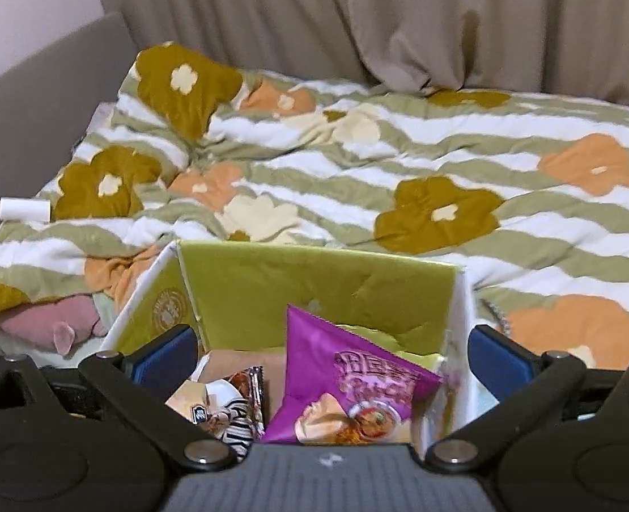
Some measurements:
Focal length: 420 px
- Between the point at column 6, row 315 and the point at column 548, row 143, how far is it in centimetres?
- Roughly 127 cm.
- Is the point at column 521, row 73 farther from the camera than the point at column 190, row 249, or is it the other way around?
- The point at column 521, row 73.
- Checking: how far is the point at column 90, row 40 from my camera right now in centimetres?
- Roughly 115 cm.
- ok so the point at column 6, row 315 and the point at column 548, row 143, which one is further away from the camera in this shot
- The point at column 548, row 143.
